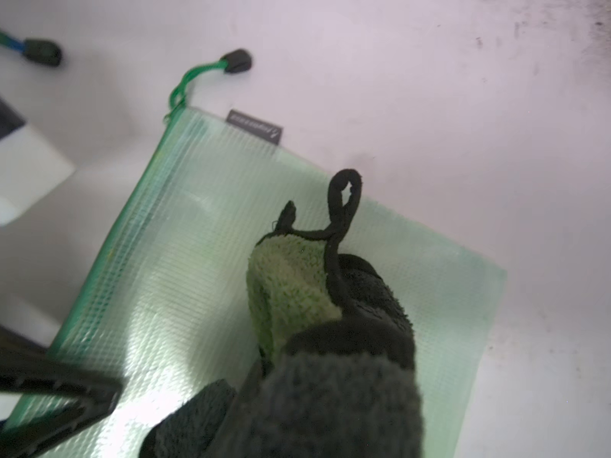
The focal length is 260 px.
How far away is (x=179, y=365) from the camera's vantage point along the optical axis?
13.6 centimetres

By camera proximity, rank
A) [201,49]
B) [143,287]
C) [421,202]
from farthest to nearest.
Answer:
[421,202] > [201,49] > [143,287]

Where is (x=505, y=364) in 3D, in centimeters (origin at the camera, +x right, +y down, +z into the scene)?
(14.0, 8.9, 19.3)

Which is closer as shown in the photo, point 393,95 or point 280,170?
point 280,170

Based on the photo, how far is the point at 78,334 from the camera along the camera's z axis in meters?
0.12

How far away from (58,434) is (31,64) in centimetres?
17.9

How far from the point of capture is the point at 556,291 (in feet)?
0.69

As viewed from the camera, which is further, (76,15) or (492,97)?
(492,97)

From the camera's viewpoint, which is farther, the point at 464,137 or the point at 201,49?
the point at 464,137

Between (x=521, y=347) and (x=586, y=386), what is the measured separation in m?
0.06

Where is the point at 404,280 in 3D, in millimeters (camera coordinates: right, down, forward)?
(66, 32, 178)

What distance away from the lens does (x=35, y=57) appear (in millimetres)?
128

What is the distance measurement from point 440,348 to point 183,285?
172 mm

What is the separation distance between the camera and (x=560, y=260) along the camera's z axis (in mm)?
213

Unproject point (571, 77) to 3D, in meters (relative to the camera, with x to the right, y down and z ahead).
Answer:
(0.225, -0.120, 0.237)

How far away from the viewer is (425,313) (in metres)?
0.18

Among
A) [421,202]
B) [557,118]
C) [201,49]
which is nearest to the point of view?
[201,49]

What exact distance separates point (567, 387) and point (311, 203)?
0.23m

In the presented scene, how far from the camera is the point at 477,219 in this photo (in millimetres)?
198

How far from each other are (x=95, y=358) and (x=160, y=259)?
0.185 feet

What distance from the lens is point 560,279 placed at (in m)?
0.21

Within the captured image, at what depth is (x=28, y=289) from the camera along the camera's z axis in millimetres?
124

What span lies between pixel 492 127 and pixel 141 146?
0.25m
